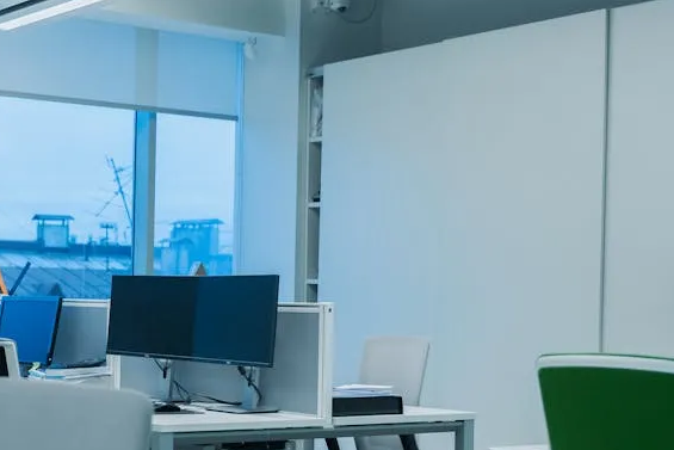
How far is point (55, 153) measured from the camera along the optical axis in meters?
7.80

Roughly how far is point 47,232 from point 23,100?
792 millimetres

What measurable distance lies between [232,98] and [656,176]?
328cm

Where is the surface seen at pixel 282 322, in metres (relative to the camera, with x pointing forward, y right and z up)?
(5.08, -0.21, -0.38)

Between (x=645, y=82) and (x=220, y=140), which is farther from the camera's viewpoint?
(x=220, y=140)

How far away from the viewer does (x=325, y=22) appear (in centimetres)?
822

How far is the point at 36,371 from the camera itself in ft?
19.8

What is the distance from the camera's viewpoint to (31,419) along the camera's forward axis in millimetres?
1944

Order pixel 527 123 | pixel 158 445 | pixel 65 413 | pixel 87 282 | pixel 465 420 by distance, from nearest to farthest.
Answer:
pixel 65 413 < pixel 158 445 < pixel 465 420 < pixel 527 123 < pixel 87 282

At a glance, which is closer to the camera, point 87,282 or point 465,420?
point 465,420

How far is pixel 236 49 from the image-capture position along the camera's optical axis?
8.57 m

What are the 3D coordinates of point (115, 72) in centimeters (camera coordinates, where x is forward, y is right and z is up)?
(796, -136, 94)

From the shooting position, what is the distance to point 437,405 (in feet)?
22.7

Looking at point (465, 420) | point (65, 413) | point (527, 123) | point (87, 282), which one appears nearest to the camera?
point (65, 413)

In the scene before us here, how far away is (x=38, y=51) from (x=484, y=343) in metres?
3.10

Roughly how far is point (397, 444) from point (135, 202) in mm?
3034

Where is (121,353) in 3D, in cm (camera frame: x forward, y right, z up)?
(546, -92, -55)

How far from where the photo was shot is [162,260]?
27.2 ft

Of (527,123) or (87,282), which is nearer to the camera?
(527,123)

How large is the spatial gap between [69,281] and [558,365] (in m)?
5.23

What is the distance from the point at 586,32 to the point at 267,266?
8.72 feet

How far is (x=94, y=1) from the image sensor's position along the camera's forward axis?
6418mm

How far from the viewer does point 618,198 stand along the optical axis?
245 inches
